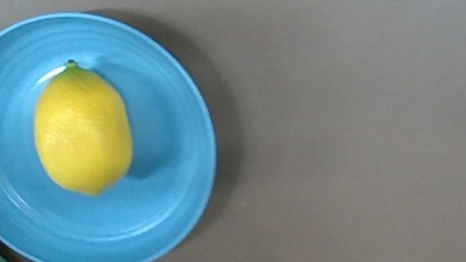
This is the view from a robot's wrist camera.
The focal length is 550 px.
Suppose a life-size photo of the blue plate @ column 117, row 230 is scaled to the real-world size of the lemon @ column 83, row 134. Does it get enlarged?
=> No
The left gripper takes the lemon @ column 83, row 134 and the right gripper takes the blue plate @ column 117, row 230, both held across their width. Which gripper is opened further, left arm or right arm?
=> Right arm
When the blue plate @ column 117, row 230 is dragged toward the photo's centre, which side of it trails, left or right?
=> Left
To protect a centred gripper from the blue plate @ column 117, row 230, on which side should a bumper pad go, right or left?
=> Left
